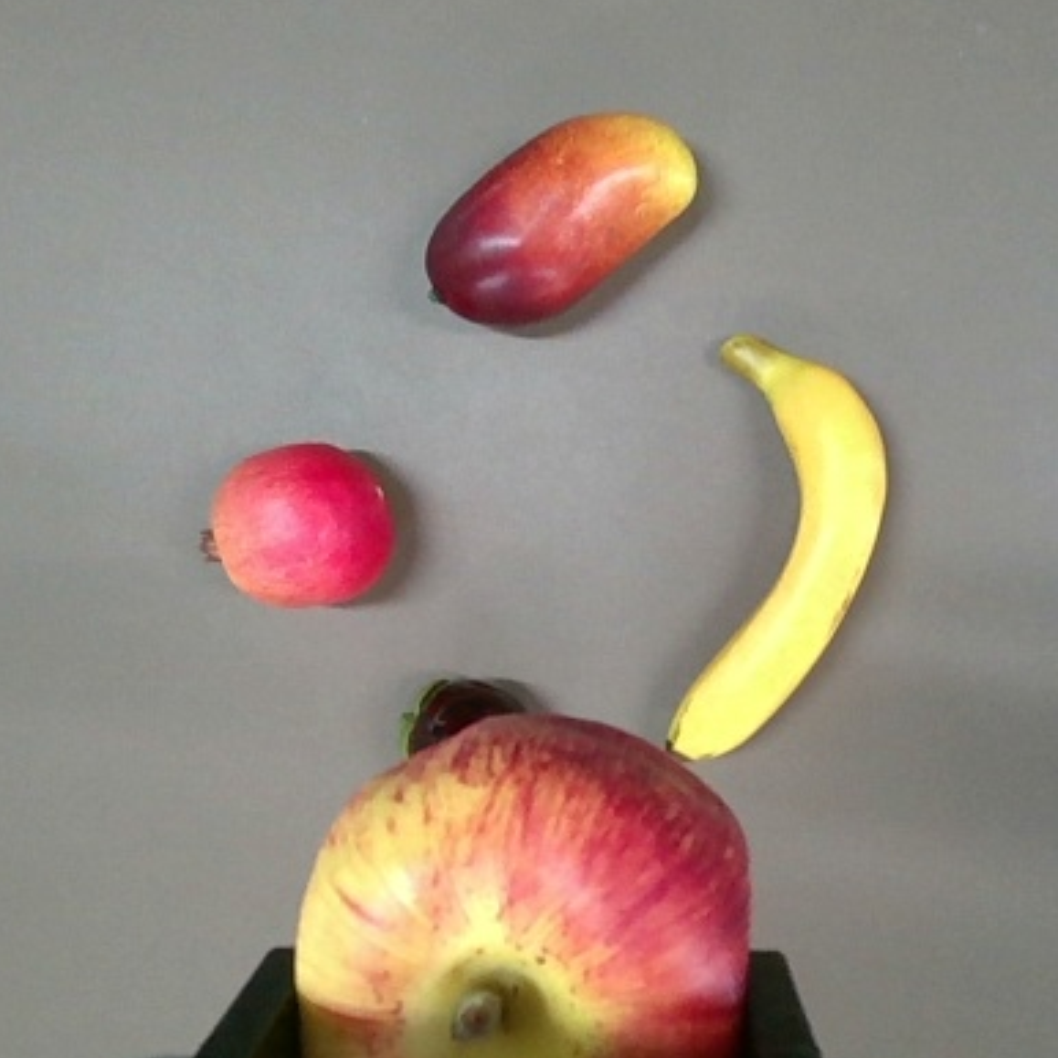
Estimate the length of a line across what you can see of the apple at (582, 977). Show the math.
Real size ≈ 5.9 cm
Edges: (297, 977), (744, 977)
Apparent size = 744 - 297 = 447 px
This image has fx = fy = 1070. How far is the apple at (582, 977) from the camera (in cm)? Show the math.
Depth = focal length * real size / apparent size = 1070 * 5.9 / 447 = 14.1 cm
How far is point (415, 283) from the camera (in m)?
0.498
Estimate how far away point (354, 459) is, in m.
0.513
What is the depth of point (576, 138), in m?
0.431
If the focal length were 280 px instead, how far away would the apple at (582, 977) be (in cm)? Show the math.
Depth = focal length * real size / apparent size = 280 * 5.9 / 447 = 3.7 cm
